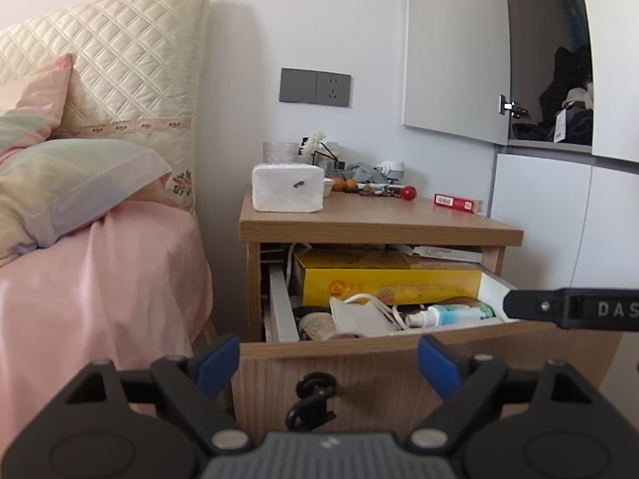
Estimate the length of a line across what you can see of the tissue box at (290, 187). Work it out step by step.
Actual span ≈ 8.9 cm
Edge pixels: (252, 187), (323, 188)
Span in the image = √((323 - 252)² + (188 - 187)²) = 71 px
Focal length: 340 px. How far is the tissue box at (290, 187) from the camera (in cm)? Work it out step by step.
Distance = focal length · actual span / span in the image = 340 · 8.9 / 71 = 42.6 cm
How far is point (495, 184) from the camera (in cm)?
93.8
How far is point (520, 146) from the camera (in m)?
0.836
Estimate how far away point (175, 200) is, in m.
0.635
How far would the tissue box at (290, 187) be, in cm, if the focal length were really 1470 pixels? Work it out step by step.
Distance = focal length · actual span / span in the image = 1470 · 8.9 / 71 = 184.3 cm
